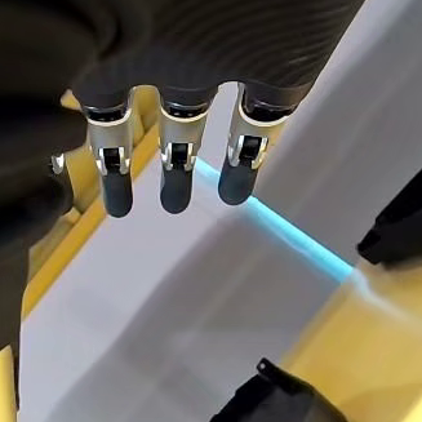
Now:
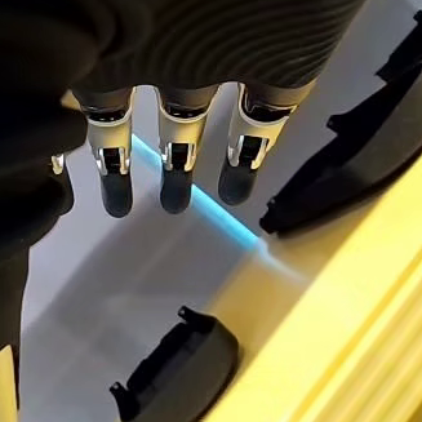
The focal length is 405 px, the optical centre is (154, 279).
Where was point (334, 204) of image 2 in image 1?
out of view
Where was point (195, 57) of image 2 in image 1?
on the gripper
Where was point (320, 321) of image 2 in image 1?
out of view
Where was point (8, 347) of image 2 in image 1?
on the gripper
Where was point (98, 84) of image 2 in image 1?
on the gripper
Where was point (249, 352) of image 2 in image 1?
out of view
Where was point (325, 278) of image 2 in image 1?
out of view
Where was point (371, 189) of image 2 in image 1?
out of view
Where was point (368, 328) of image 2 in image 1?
out of view
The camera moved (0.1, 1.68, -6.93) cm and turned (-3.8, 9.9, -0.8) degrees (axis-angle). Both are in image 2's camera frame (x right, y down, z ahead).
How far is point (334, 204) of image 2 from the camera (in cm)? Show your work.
Same point in image 1: out of view, so can't triangulate
Estimated depth ≈ 36.1 cm
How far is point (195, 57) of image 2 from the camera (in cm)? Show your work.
Same point in image 1: it moves with the camera, so can't triangulate
Estimated depth ≈ 8.2 cm
